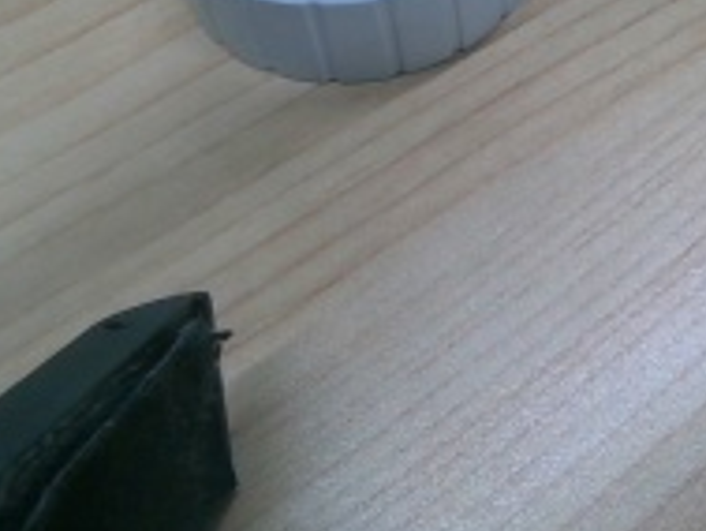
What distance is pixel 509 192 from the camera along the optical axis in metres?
0.11

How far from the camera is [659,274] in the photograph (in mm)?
101

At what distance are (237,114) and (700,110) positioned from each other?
0.07m

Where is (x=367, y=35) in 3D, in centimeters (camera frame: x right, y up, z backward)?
(0.3, 3.3, -11.7)

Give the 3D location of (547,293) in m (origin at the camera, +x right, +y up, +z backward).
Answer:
(0.025, -0.004, -0.103)

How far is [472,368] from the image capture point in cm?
10.0

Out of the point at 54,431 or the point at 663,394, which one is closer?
the point at 54,431

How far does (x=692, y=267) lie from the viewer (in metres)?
0.10

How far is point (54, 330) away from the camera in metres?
0.11

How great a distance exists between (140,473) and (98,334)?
0.54 inches

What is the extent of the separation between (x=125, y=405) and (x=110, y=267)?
0.05 meters

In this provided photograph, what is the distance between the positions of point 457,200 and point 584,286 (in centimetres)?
2.2

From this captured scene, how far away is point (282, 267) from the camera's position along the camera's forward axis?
0.367ft

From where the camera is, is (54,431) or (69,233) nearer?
(54,431)

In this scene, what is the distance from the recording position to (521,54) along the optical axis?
12.3cm

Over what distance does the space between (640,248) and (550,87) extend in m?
0.03

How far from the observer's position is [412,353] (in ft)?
0.34

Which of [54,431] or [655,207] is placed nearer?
[54,431]

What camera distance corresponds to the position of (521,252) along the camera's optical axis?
0.11m

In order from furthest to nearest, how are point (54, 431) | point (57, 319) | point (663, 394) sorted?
point (57, 319), point (663, 394), point (54, 431)

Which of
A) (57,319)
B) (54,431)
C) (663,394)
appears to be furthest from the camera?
(57,319)

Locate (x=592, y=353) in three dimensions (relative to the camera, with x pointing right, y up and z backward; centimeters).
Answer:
(3.0, -1.1, -9.8)

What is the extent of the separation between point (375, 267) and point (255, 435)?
0.03m
